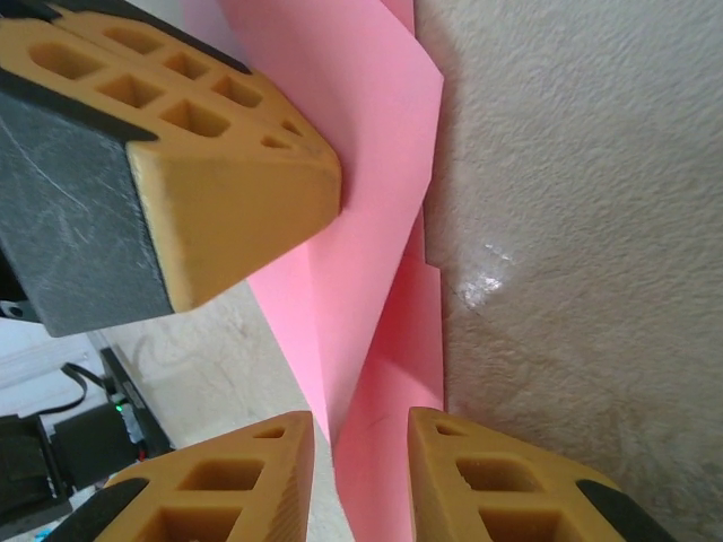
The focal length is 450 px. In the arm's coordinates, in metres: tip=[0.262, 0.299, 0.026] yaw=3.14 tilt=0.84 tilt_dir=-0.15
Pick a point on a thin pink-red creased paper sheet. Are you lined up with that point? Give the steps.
Thin pink-red creased paper sheet: at (350, 302)
Going straight down, the gripper lands at: (400, 405)
Gap right in the picture ~ -0.013 m
Gap up in the picture ~ 0.023 m
Picture right, in the arm's axes = (cos(yaw), sin(yaw)) = (cos(3.14), sin(3.14)) = (-1.000, 0.002)
Picture up, in the arm's axes = (-sin(yaw), cos(yaw)) = (-0.002, -1.000)
Move = gap right * picture right + gap up * picture up = -0.013 * (-1.000, 0.002) + 0.023 * (-0.002, -1.000) = (0.013, -0.023) m
Goal = tip + move = (0.262, 0.299) + (0.013, -0.023) = (0.275, 0.276) m
Length of the move = sqrt(0.013**2 + (-0.023)**2) = 0.026 m
Lined up (within 0.02 m)? 0.026 >= 0.02, so no
